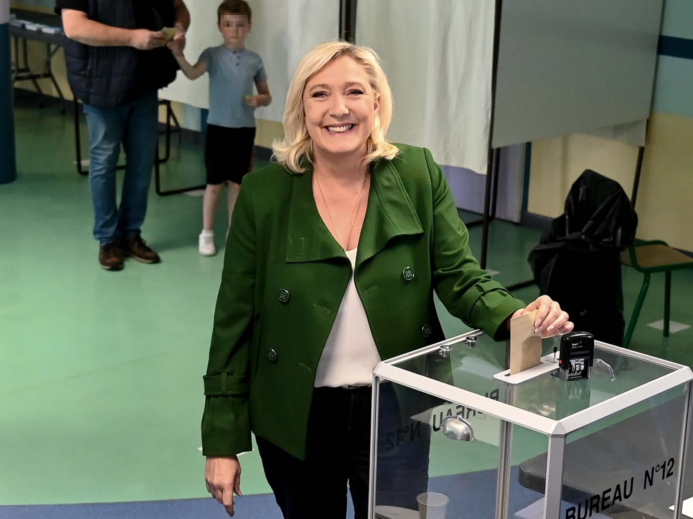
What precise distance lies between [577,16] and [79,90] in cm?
227

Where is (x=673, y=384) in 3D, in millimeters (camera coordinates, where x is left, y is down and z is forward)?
(-482, 185, 1543)

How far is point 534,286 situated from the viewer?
16.3ft

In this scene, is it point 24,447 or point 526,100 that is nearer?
point 24,447

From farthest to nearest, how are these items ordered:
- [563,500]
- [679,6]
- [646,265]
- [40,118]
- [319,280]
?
[40,118]
[679,6]
[646,265]
[319,280]
[563,500]

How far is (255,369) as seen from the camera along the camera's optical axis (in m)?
1.98

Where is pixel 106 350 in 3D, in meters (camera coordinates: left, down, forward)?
(0.95, 0.36, 4.17)

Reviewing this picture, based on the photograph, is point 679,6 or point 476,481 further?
point 679,6

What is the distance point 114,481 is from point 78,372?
2.74 feet

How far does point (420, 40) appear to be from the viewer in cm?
459

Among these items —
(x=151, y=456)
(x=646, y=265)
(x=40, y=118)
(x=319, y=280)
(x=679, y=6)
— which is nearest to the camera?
(x=319, y=280)

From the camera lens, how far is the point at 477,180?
593 centimetres

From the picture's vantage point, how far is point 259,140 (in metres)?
7.18

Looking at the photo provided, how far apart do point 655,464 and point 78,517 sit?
6.46 ft

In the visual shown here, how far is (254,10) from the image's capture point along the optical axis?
530 cm

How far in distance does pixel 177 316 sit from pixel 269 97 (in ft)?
4.16

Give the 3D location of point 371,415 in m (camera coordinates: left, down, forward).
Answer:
(-0.04, 0.24, 1.63)

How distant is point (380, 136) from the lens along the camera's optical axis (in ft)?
6.37

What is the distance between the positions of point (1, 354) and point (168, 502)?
52.7 inches

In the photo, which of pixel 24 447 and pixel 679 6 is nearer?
pixel 24 447

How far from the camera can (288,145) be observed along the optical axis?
1.96 m

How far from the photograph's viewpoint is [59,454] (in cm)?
339

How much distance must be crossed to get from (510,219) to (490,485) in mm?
4496
